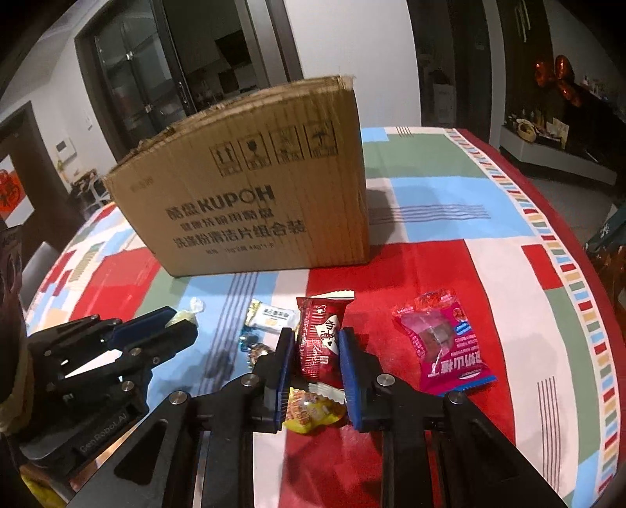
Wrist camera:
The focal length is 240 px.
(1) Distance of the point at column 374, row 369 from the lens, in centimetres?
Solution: It's 8cm away.
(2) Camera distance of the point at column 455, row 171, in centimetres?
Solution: Roughly 30cm from the viewpoint.
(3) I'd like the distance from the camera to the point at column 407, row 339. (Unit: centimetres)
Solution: Approximately 16cm.
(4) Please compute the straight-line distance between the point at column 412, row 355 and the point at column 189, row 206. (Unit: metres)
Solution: The distance is about 0.20m.
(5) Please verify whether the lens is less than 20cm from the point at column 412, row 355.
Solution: Yep.
